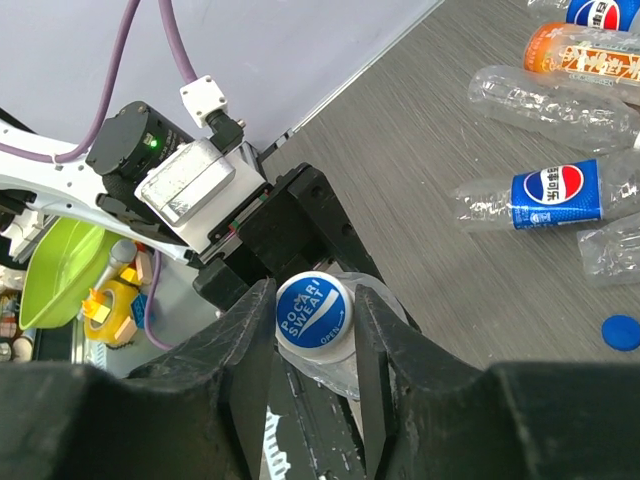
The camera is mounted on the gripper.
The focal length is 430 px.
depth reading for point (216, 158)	20.8 centimeters.
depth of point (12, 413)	3.2 centimeters.
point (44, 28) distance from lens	62.0 centimeters.
